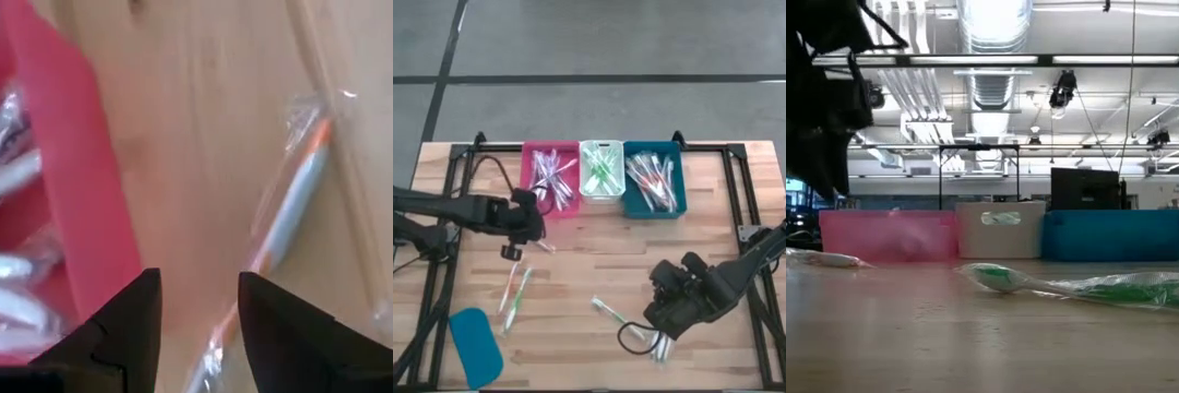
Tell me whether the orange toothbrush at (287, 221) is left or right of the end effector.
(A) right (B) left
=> (A) right
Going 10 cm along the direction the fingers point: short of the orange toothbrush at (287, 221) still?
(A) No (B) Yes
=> (A) No
